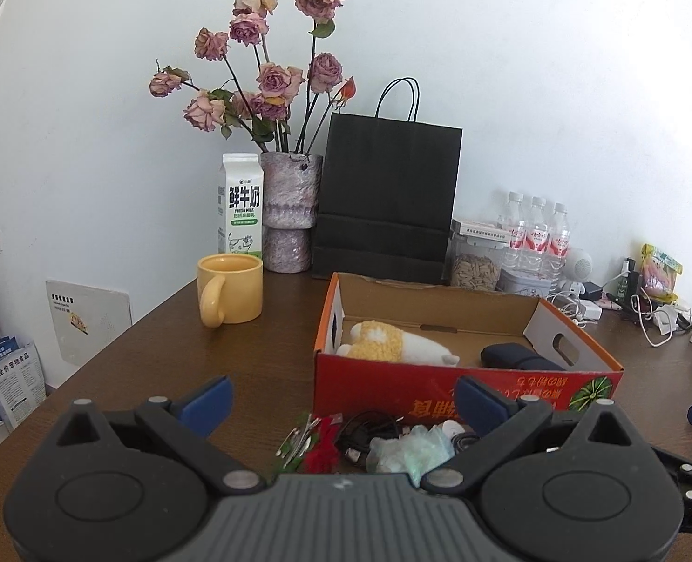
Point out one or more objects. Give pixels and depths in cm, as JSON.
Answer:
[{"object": "matte black paper bag", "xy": [388, 201], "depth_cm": 64.1}, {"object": "dark navy case", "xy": [519, 357], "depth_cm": 36.8}, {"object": "milk carton", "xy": [240, 205], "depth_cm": 60.2}, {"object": "fluffy yellow-and-white plush toy", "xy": [393, 345], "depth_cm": 34.5}, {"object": "glossy yellow mug", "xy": [230, 289], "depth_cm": 44.1}]

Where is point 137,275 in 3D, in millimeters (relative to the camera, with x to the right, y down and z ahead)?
(-583, -19, 849)

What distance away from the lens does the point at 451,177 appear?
61.0 centimetres

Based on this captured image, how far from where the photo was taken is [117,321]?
35.39 inches

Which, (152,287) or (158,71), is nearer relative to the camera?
(158,71)

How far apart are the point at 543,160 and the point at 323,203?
0.523 m

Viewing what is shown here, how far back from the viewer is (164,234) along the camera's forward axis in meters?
0.808

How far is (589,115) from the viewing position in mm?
636

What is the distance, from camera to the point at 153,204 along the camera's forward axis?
78.7cm

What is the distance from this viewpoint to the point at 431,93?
669 millimetres

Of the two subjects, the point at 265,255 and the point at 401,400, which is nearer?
the point at 401,400

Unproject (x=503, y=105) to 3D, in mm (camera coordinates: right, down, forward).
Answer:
(356, -400, 660)

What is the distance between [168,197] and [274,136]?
1.172 feet

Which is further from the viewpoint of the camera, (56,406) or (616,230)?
(616,230)

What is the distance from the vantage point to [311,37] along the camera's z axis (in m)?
0.644

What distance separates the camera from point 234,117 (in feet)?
1.872

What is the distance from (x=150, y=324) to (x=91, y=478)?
0.440 m

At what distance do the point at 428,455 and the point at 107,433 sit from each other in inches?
7.55
